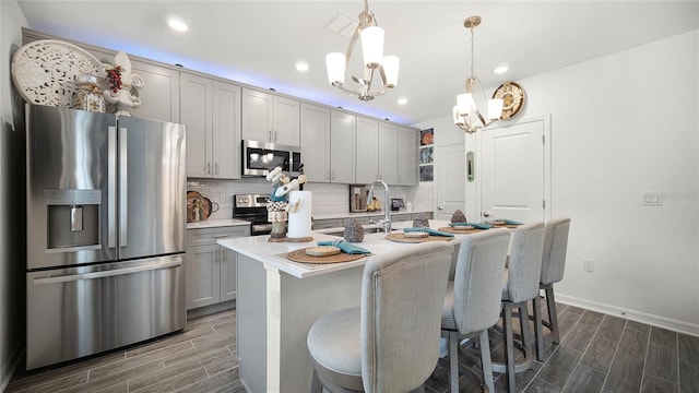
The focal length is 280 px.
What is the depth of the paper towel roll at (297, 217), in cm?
170.5
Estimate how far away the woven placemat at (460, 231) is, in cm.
211.0
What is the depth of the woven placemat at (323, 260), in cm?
128.0
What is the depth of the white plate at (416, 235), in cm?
186.4
